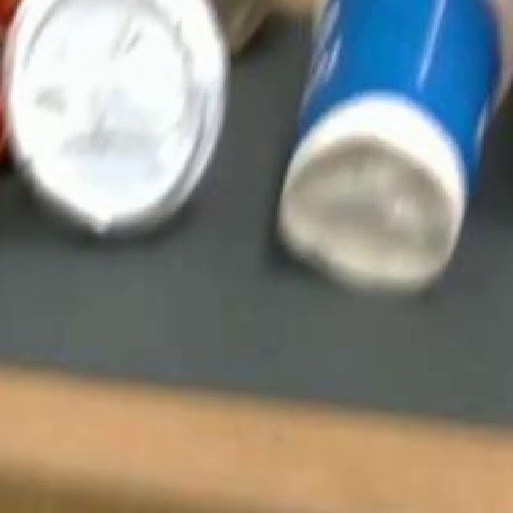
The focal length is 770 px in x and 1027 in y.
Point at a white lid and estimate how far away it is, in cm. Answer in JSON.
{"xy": [116, 62], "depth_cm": 29.7}
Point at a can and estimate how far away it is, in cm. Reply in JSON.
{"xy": [417, 10], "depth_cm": 28.9}
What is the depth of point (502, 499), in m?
0.196
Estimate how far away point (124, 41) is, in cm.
29.5
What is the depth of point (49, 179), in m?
0.305
